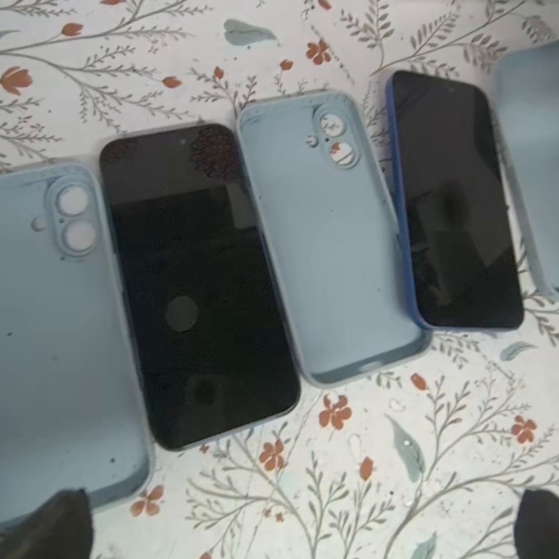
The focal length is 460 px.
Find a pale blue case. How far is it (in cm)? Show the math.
Location: (326, 213)
Edges: (291, 98), (370, 372)
Size in the image = √((370 - 291)² + (372 - 98)²) = 285 px
Actual size ≈ 15.1 cm
Distance = focal length × actual size / size in the image = 460 × 15.1 / 285 = 24.4 cm
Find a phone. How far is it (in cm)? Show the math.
Location: (222, 381)
Edges: (157, 132), (232, 430)
Size in the image = √((232 - 157)² + (430 - 132)²) = 307 px
Actual size ≈ 14.5 cm
Distance = focal length × actual size / size in the image = 460 × 14.5 / 307 = 21.7 cm
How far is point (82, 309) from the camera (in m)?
0.217
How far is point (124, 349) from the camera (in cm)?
21.5
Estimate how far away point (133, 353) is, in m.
0.215
